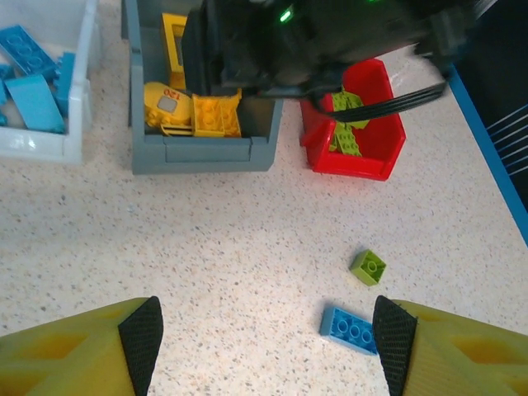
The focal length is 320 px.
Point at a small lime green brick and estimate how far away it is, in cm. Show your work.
Location: (368, 266)
Opposite edges: (356, 257), (380, 277)
Size in pixels = √((380 - 356)² + (277 - 257)²) = 31 px
Physical size ≈ 3.8 cm
Distance = focal length × physical size / size in pixels = 320 × 3.8 / 31 = 39.2 cm
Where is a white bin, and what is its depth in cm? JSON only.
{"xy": [41, 144], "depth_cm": 29.2}
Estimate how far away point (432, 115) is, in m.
0.618
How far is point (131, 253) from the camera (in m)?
0.321
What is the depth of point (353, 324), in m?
0.360
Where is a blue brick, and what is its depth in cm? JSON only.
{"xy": [351, 330], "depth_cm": 35.3}
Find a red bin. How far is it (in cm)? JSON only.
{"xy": [355, 165], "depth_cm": 43.0}
